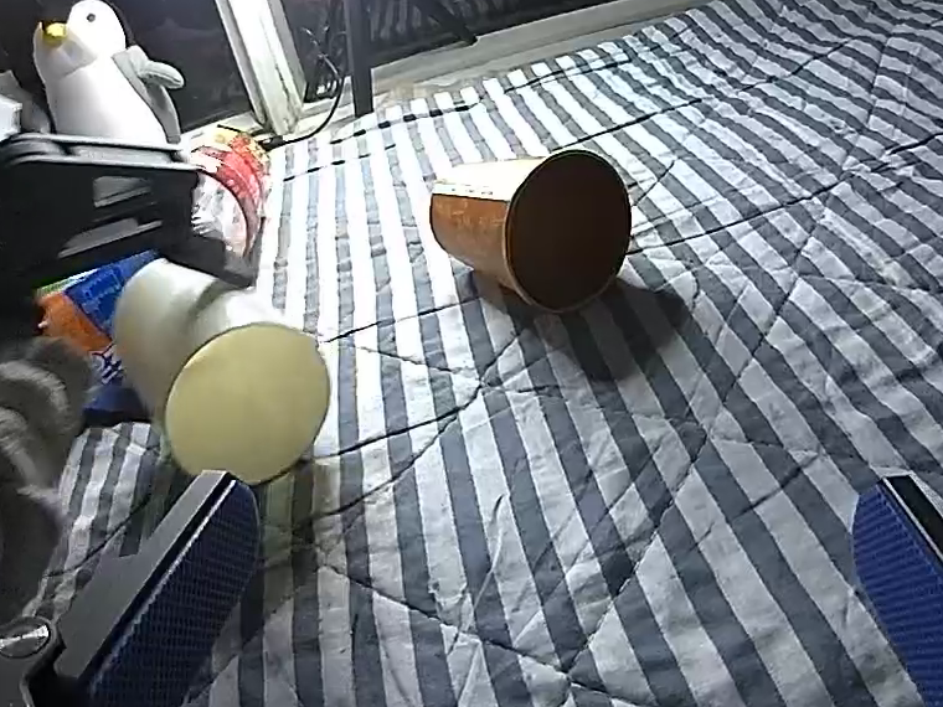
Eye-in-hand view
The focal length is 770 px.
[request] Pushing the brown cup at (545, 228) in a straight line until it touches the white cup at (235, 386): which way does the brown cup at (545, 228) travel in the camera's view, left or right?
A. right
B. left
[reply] B
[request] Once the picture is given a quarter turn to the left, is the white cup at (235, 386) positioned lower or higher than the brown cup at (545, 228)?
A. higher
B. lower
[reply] B
